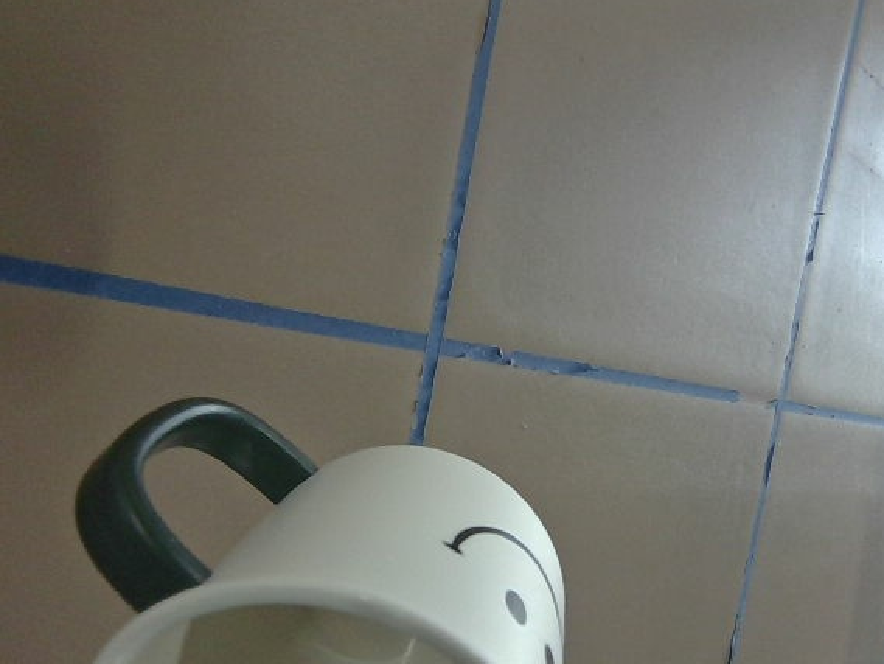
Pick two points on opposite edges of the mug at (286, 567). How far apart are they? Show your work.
Real size ≈ 9.6 cm
Endpoints: (97, 567), (560, 567)
Apparent size = 560 - 97 = 463 px
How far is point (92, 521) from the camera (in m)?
0.125
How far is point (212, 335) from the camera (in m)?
0.319
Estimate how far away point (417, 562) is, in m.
0.127
